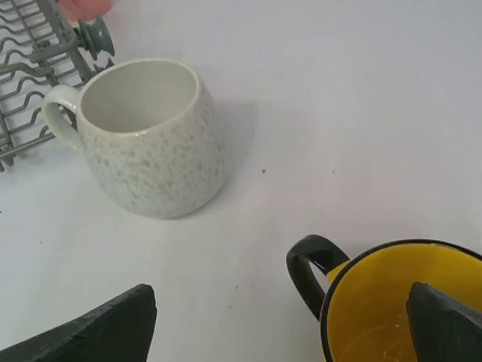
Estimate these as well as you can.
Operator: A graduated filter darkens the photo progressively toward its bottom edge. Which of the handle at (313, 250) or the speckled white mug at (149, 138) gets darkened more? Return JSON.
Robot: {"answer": "the handle"}
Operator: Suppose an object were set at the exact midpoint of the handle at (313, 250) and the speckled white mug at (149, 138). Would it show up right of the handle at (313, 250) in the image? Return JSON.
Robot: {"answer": "no"}
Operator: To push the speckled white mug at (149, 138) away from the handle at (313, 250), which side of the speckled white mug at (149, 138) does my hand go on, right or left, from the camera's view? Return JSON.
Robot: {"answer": "right"}
